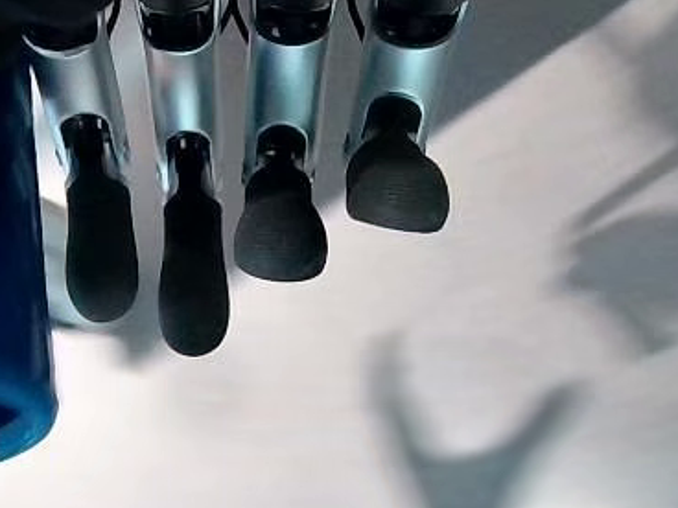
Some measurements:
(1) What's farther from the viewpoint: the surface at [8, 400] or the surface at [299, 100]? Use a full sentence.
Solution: Of the surface at [8, 400] and the surface at [299, 100], the one farther from the camera is the surface at [299, 100].
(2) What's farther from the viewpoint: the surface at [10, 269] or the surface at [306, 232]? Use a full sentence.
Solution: Of the surface at [10, 269] and the surface at [306, 232], the one farther from the camera is the surface at [306, 232].
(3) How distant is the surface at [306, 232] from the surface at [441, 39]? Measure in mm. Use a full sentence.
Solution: The segment joining the surface at [441, 39] and the surface at [306, 232] has a length of 45 mm.
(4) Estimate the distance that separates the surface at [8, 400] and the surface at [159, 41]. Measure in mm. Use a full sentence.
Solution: The surface at [8, 400] and the surface at [159, 41] sit about 95 mm from each other.
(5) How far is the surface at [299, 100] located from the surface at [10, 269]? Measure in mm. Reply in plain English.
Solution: Straight-line distance, the surface at [299, 100] to the surface at [10, 269]: 94 mm.
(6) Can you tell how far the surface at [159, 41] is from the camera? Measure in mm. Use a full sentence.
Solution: Measured from the camera, the surface at [159, 41] is 127 mm away.
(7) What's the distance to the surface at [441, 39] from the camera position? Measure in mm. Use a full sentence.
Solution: Looking through the camera, the surface at [441, 39] is about 120 mm away.
